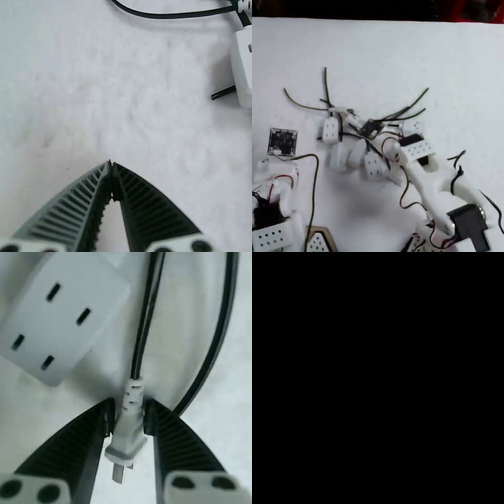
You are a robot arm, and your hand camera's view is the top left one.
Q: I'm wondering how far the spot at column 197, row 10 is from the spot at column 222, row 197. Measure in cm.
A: 12 centimetres
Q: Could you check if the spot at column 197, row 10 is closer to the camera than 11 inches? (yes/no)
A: yes
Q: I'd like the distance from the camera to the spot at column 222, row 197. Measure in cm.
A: 13 centimetres
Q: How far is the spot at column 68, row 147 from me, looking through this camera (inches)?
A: 6 inches
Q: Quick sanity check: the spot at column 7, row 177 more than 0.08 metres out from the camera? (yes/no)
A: yes
